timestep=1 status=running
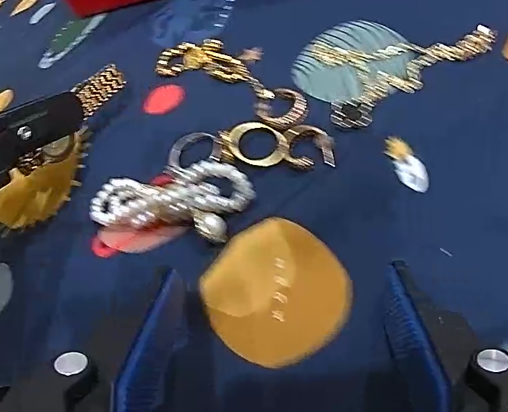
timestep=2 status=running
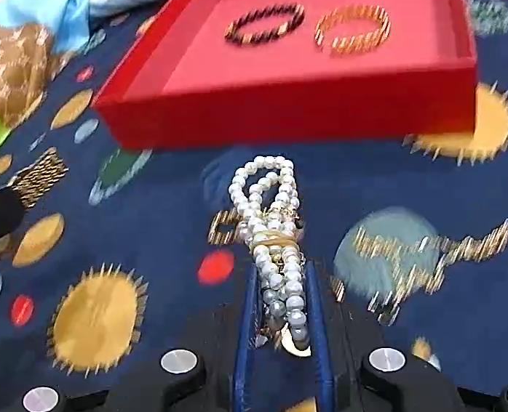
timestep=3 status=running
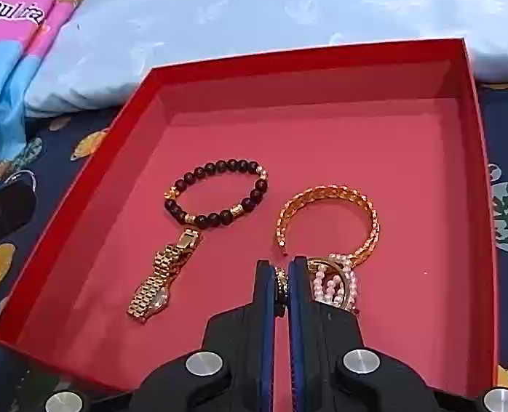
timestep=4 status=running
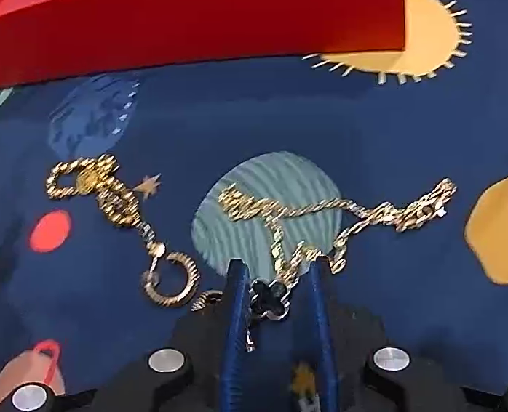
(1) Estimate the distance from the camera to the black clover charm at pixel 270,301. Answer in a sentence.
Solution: Seen from the camera, the black clover charm at pixel 270,301 lies at a depth of 130 mm.
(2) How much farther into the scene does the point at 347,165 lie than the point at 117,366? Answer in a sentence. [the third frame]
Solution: Taking the point at 117,366 as the reference, the point at 347,165 is farther away by 45 mm.
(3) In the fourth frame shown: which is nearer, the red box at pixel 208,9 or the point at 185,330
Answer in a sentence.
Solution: Comparing the red box at pixel 208,9 with the point at 185,330, the nearer to the camera is the point at 185,330.
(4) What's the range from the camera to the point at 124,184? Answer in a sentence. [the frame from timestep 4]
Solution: The photo places the point at 124,184 at a depth of 169 mm.
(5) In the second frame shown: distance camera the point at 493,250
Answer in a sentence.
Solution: Along the camera's viewing axis, the point at 493,250 is 186 mm out.
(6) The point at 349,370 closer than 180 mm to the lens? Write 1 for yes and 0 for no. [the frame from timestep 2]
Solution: 1
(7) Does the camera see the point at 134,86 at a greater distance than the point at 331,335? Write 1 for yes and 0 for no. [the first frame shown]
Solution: 1
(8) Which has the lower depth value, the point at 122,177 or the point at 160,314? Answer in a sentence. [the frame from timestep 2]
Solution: Comparing the point at 122,177 with the point at 160,314, the nearer to the camera is the point at 160,314.
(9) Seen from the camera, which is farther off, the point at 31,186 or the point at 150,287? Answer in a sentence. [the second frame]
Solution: Given the point at 31,186 and the point at 150,287, the farther one from the lens is the point at 150,287.
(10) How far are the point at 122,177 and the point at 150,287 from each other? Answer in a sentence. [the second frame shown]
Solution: The point at 150,287 lies at a distance from the point at 122,177 of about 100 mm.
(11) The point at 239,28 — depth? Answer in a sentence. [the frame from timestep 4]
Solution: Relative to the camera, the point at 239,28 sits at a depth of 167 mm.
